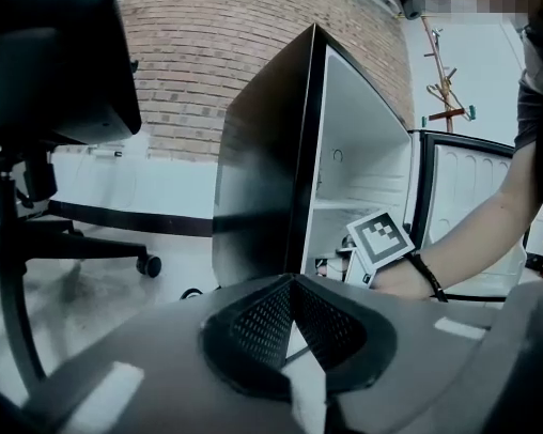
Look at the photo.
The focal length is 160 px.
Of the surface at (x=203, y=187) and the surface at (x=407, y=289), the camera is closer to the surface at (x=407, y=289).
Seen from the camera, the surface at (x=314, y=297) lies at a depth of 8.6cm.
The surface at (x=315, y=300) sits 8.5cm from the camera.
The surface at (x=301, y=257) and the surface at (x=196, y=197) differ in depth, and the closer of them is the surface at (x=301, y=257).
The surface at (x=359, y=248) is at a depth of 17.0cm.
